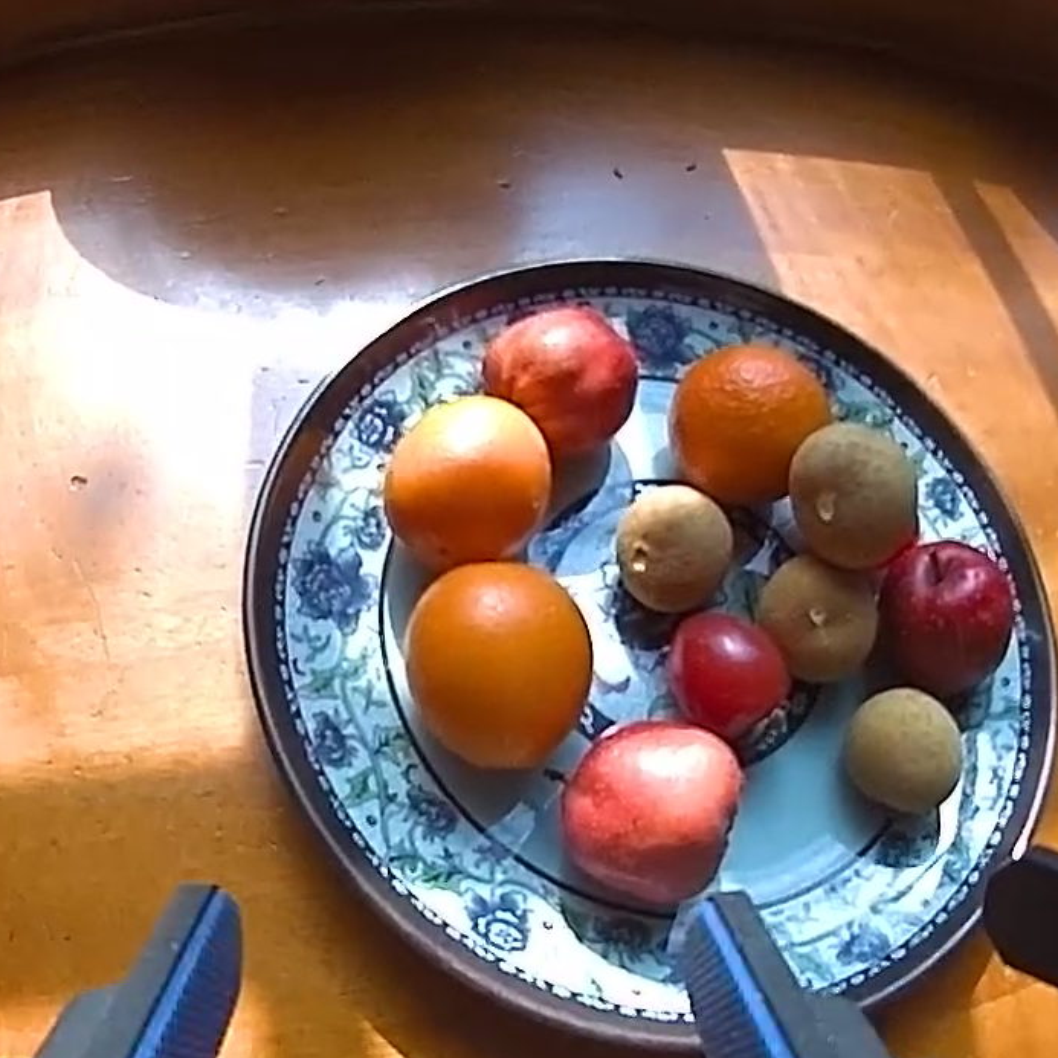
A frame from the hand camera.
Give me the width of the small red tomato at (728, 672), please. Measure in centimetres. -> 2.2 cm
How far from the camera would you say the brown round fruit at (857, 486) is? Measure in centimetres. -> 16.2 cm
